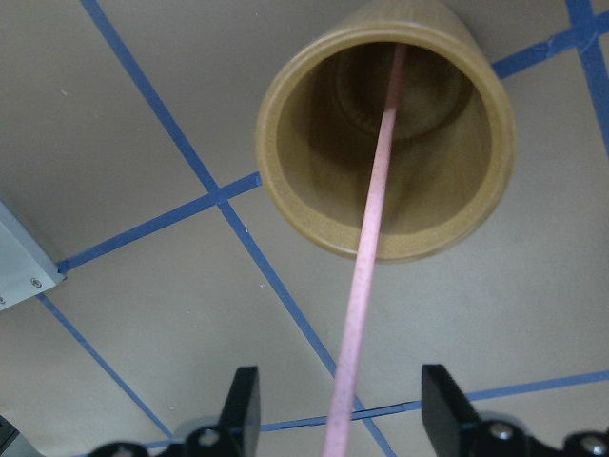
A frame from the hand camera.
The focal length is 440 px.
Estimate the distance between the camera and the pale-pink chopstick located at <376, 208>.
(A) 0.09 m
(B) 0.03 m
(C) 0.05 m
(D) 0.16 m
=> D
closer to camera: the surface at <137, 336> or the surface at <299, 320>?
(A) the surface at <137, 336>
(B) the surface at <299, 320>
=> B
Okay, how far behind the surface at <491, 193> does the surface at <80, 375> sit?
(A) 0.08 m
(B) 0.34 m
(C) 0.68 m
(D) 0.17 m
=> B
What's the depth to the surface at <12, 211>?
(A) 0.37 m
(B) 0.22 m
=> A
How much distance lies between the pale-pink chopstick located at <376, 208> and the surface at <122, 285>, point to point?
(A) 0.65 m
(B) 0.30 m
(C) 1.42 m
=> B
